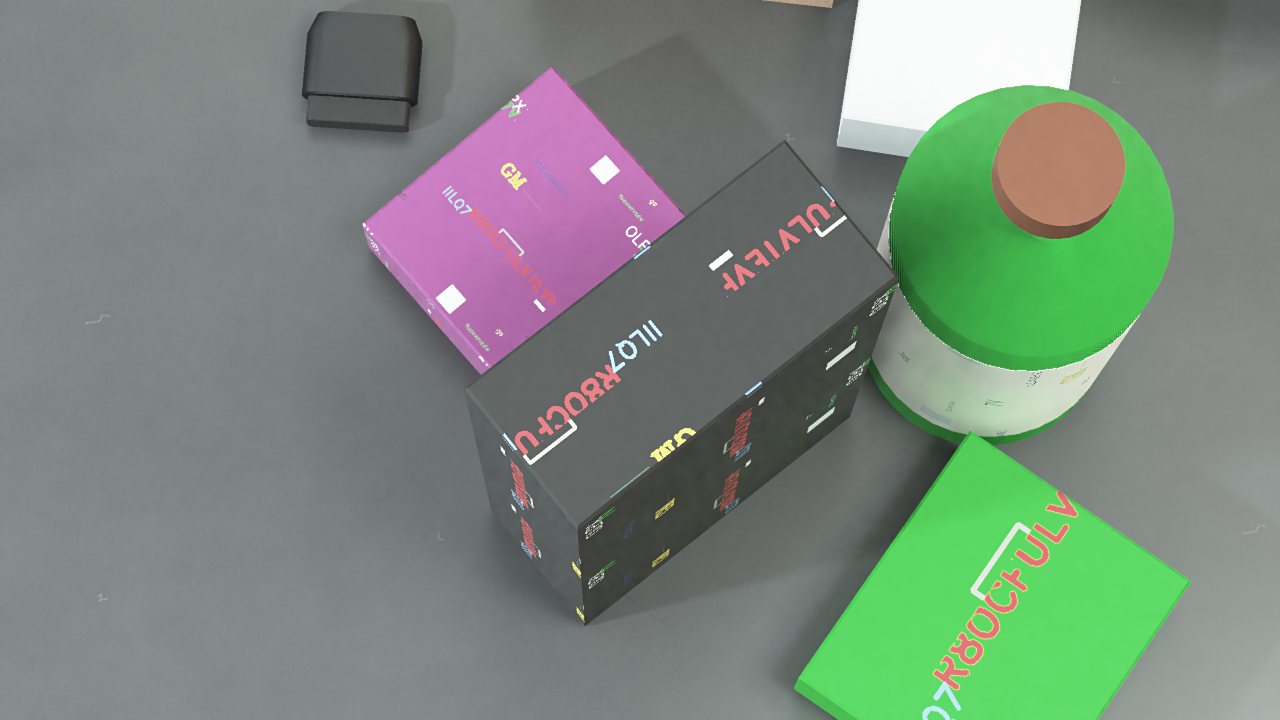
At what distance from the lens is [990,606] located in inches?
37.22

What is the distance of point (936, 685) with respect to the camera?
94.1 centimetres

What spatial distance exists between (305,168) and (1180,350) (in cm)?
25.5

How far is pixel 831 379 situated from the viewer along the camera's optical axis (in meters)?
0.883

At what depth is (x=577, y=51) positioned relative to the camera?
100.5cm

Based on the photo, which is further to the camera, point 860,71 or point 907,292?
point 860,71

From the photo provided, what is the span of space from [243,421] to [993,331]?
237 mm

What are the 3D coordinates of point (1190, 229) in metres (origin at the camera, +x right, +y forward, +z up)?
(0.157, 0.996, 0.037)

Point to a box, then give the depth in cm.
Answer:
(519, 221), 96.4 cm

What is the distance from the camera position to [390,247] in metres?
0.963

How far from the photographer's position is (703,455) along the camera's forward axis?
838 millimetres

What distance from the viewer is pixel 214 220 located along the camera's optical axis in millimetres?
995

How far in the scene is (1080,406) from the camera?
3.233 ft

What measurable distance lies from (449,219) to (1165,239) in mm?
210

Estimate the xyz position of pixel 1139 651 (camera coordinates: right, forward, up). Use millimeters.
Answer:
(135, 943, -79)

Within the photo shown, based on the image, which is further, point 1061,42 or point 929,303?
point 1061,42

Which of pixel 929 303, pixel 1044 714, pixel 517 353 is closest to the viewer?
pixel 517 353

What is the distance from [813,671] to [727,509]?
0.055 metres
